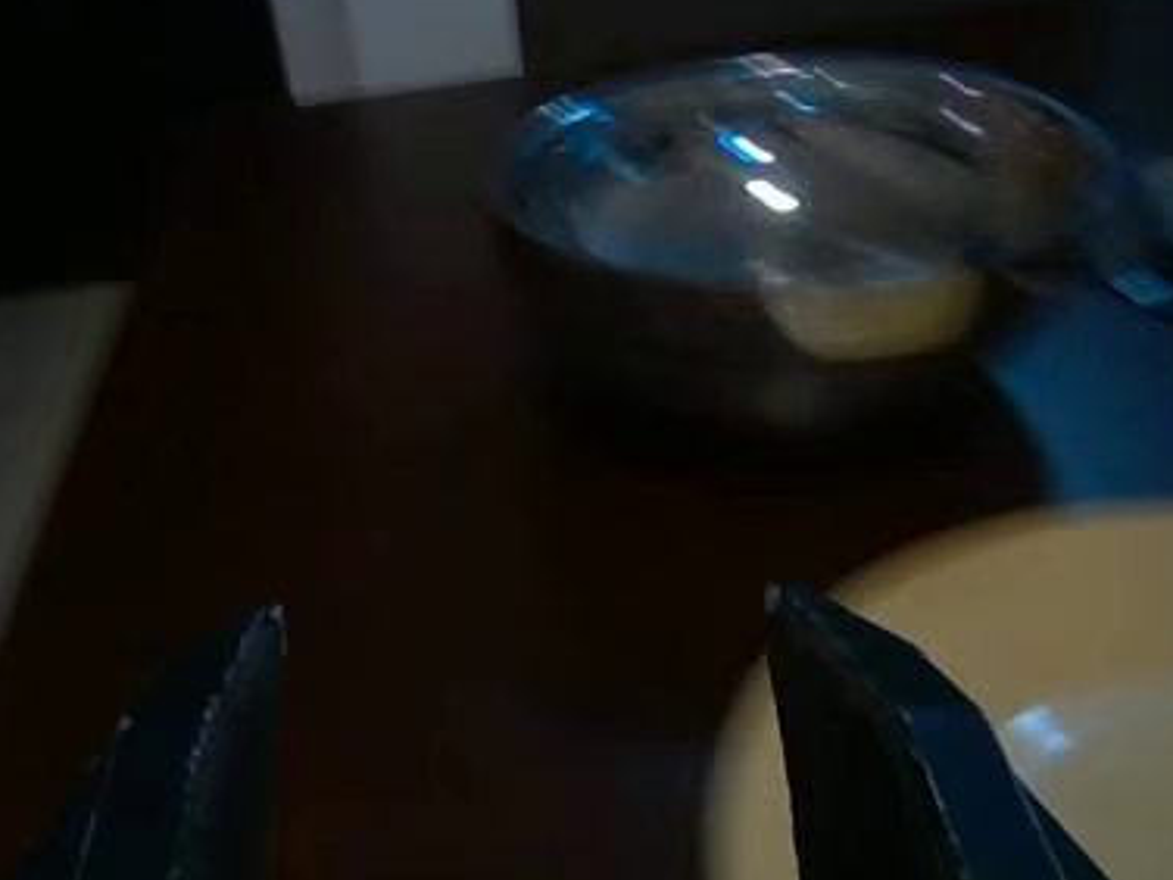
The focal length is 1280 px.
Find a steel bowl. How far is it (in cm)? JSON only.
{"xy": [772, 244], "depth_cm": 37.9}
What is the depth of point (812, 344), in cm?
31.1
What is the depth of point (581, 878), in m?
0.239
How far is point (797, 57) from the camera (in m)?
0.410
